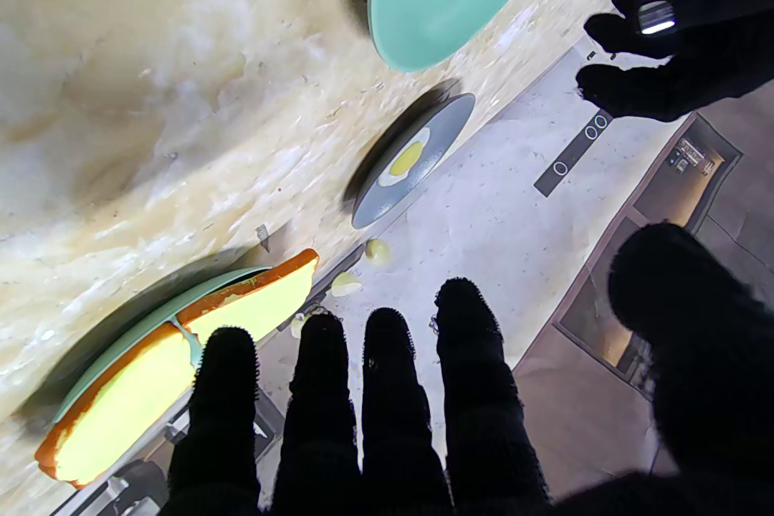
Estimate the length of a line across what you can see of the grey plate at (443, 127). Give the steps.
Physical size: about 17.3 cm
Opposite edges: (353, 215), (473, 95)
Size in pixels = sqrt((473 - 353)^2 + (215 - 95)^2) = 170 px
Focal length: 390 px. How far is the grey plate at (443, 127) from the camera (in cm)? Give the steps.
Distance from the camera = focal length * physical size / size in pixels = 390 * 17.3 / 170 = 39.7 cm
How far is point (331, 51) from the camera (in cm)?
18.6
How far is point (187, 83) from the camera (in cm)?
13.6
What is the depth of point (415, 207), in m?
0.685
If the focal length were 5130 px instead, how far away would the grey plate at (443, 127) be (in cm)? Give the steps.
Distance from the camera = focal length * physical size / size in pixels = 5130 * 17.3 / 170 = 522.1 cm
